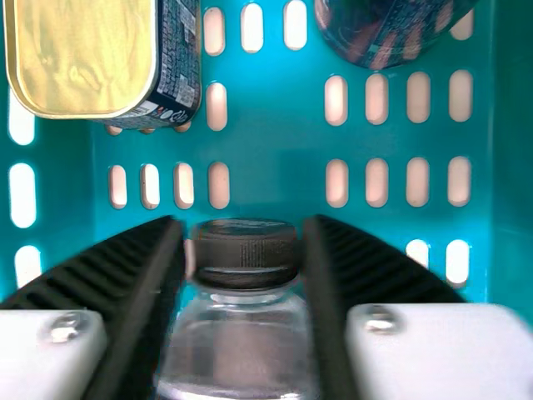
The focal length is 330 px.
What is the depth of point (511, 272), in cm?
13.4
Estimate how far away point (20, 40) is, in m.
0.113
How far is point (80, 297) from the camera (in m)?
0.079
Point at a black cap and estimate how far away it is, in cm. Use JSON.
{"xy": [243, 253], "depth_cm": 10.2}
